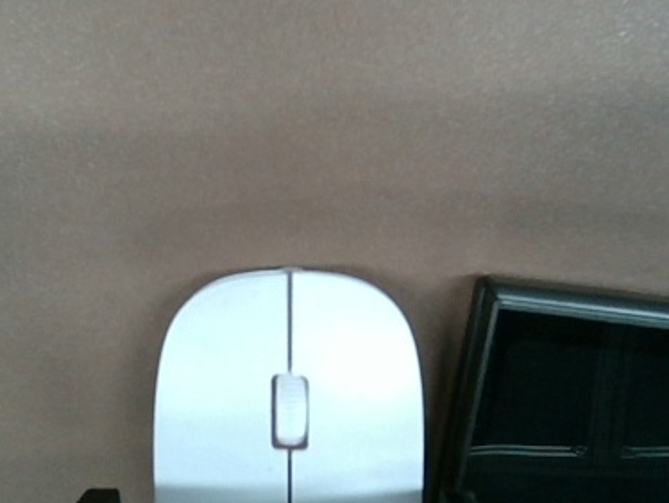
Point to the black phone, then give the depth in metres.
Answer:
(621, 435), 0.153 metres

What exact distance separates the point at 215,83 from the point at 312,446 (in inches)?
3.04

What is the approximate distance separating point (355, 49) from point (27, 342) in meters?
0.097

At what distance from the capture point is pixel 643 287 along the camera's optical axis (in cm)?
16.0

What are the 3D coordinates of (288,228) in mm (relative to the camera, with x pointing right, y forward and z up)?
(-10, 152, 5)

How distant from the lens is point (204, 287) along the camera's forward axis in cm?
14.5

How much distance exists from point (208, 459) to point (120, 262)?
4.7 centimetres

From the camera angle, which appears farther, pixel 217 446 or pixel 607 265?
pixel 607 265

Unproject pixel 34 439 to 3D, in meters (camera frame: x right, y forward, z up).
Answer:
(-0.070, 0.159, -0.044)

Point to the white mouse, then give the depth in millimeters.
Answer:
[285, 477], 138 millimeters

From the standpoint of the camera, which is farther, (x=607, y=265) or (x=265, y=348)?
(x=607, y=265)

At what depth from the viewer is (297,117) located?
14.8cm

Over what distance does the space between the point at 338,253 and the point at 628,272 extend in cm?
6.7

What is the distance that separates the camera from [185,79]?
0.475ft

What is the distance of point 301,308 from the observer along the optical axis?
0.139 m

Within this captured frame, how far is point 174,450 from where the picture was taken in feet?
0.452

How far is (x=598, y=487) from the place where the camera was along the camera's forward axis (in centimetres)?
15.5

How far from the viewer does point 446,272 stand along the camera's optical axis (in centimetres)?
15.6
